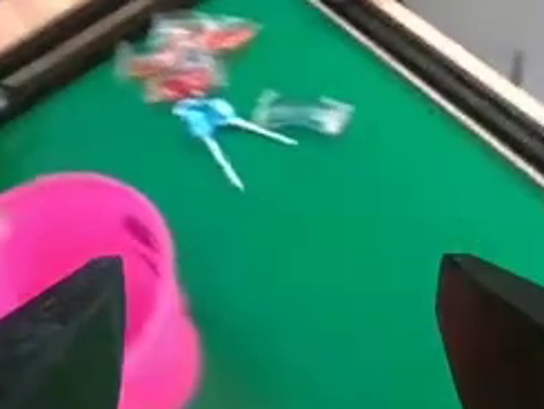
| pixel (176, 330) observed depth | 39.5 cm. |
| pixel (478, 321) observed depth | 9.5 cm. |
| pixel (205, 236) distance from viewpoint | 52.5 cm. |
